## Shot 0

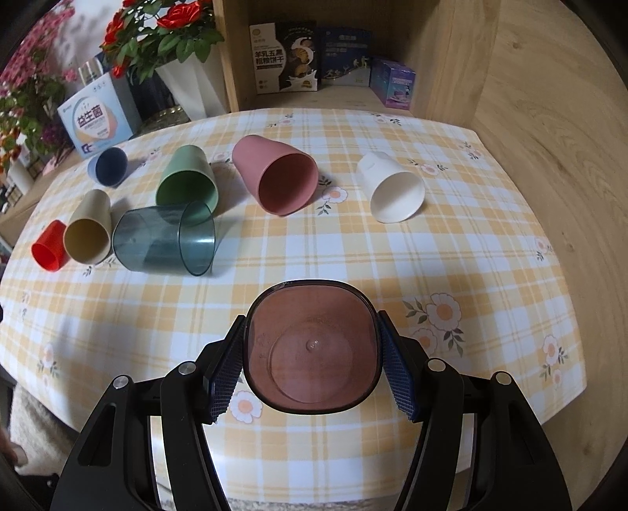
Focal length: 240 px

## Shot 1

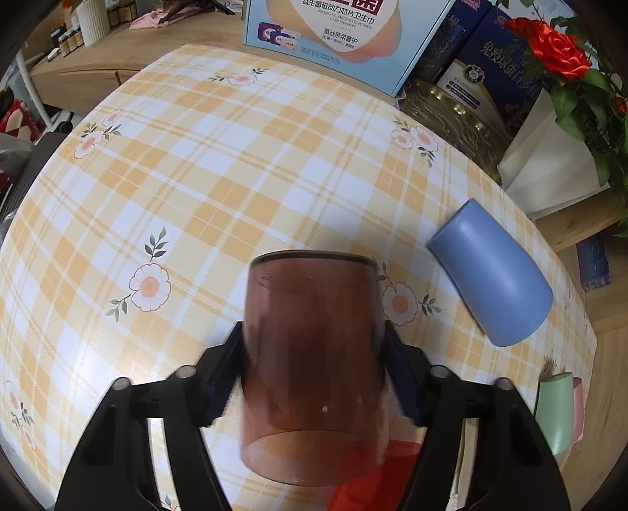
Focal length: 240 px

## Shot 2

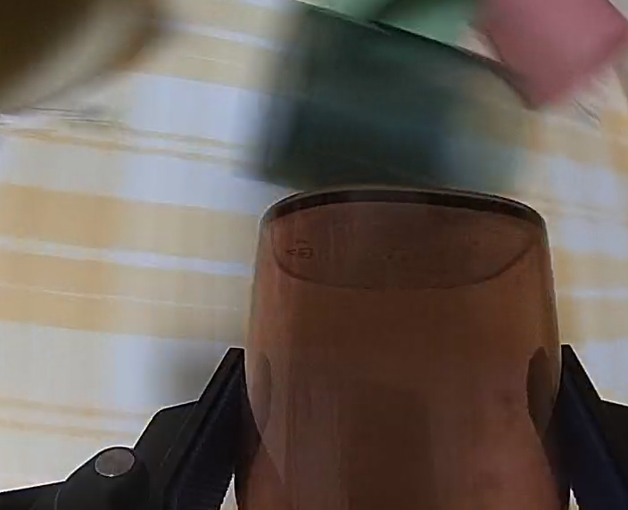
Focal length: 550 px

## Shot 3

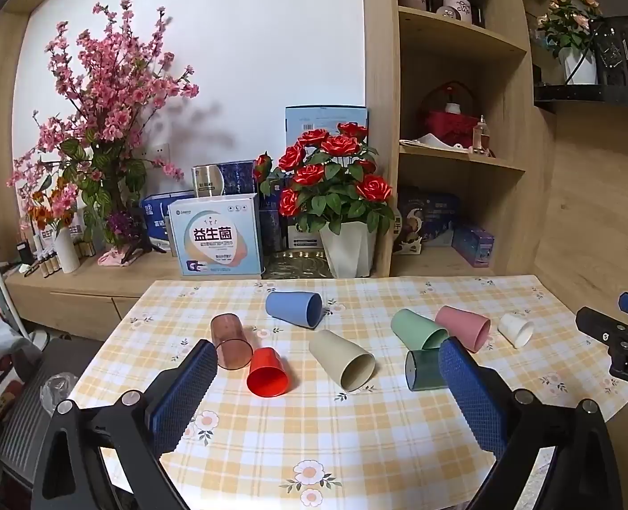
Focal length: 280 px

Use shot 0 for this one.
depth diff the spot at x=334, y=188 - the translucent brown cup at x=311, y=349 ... 19.3 cm
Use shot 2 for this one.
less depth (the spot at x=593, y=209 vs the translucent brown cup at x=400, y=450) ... The translucent brown cup at x=400, y=450
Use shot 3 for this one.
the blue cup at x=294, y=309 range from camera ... 52.8 cm
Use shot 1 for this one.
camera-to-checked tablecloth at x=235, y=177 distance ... 15.9 cm
